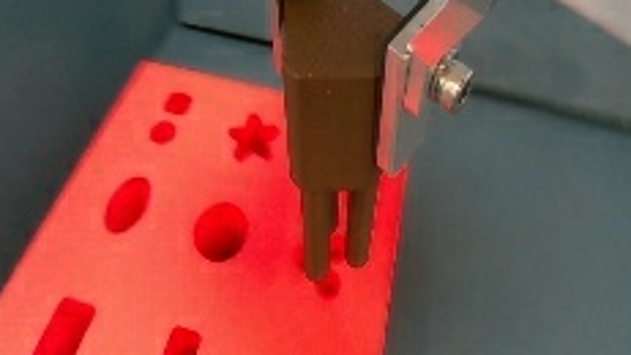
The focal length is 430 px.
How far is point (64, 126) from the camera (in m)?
0.349
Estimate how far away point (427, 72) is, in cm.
10.5
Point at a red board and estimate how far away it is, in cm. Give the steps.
Pixel: (148, 350)
Endpoints: (13, 277), (384, 323)
Apparent size = sqrt((384 - 13)**2 + (323 - 277)**2) = 374 px
Physical size ~ 22.8 cm
Depth = focal length * physical size / apparent size = 430 * 22.8 / 374 = 26.2 cm
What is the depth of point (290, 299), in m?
0.257
